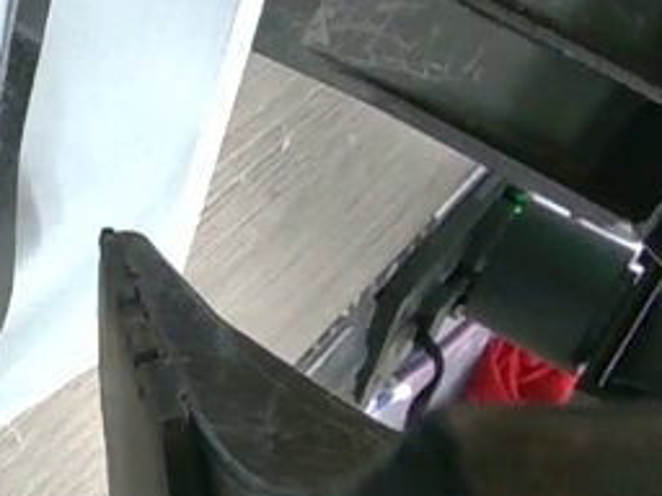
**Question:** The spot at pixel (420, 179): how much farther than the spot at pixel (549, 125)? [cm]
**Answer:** 21.1 cm

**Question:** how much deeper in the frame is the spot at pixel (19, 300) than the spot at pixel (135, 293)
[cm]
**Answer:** 5.1 cm

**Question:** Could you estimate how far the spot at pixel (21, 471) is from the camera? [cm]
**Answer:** 22.6 cm

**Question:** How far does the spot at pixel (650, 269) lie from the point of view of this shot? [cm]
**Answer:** 52.4 cm

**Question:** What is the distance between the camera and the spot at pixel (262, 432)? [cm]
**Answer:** 8.1 cm

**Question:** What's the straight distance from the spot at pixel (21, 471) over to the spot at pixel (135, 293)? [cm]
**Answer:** 12.7 cm

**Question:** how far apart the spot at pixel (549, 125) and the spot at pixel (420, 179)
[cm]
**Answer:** 21.1 cm

